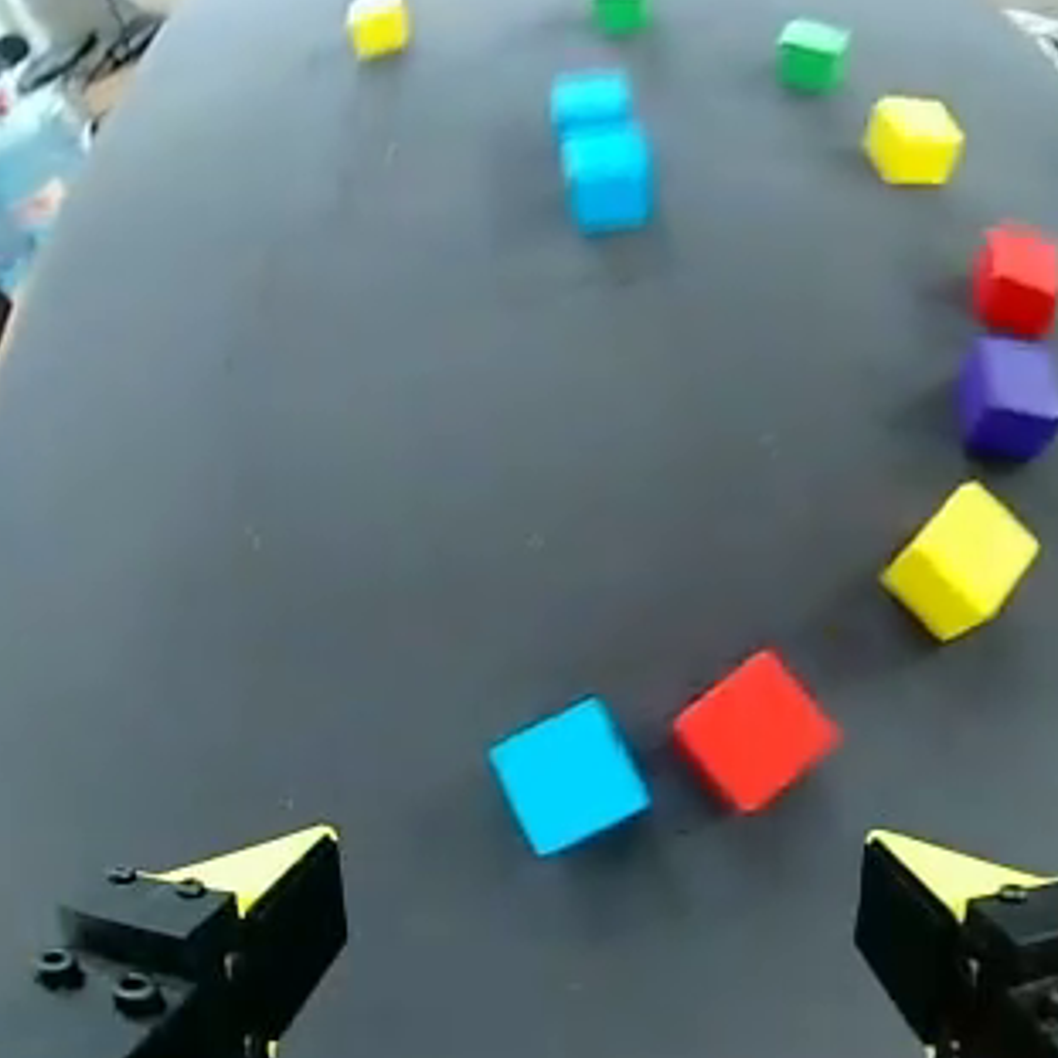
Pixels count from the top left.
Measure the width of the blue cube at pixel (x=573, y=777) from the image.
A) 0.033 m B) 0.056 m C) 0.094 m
A
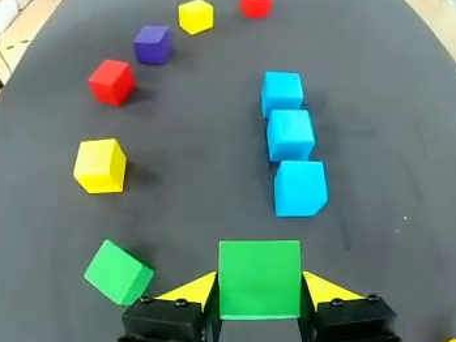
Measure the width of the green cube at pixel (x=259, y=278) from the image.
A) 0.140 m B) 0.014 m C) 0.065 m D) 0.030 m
D
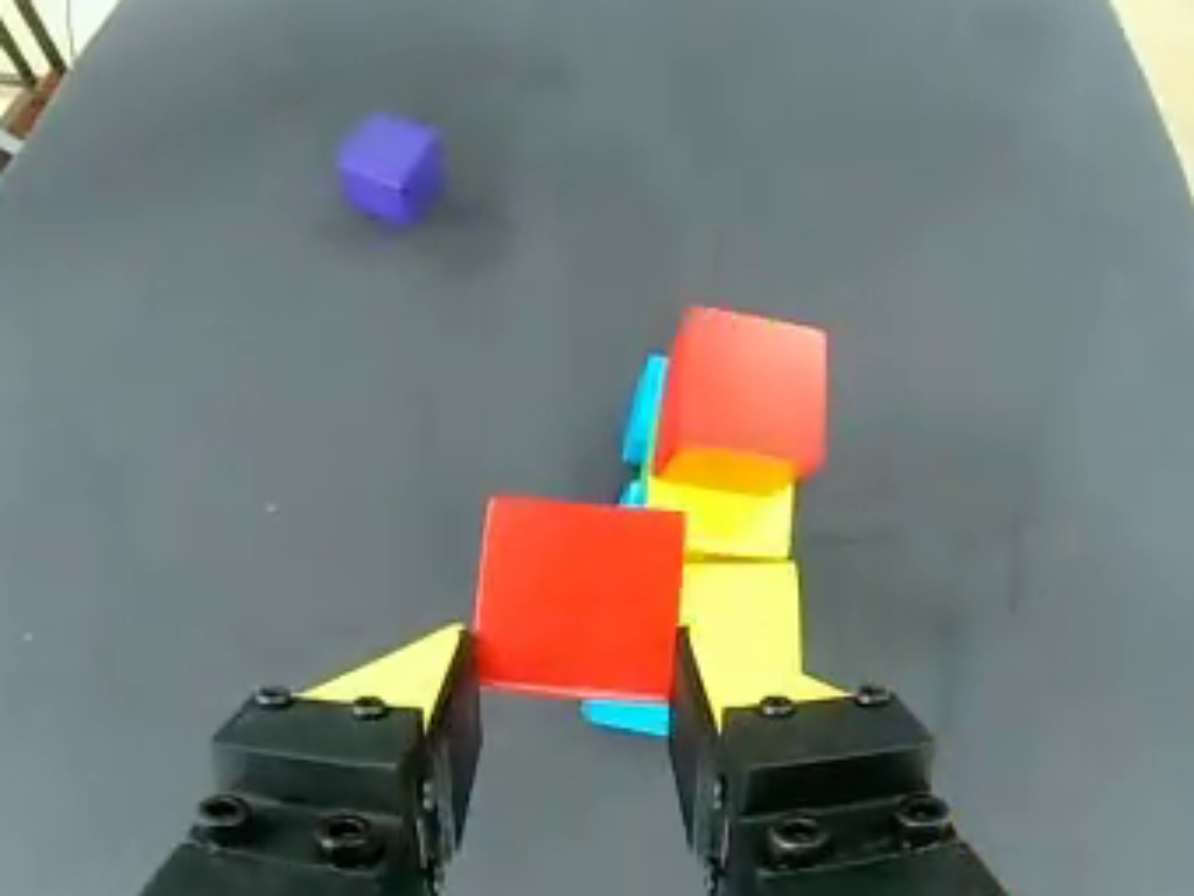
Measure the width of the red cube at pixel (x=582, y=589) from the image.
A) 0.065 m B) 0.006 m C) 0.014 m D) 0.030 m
D
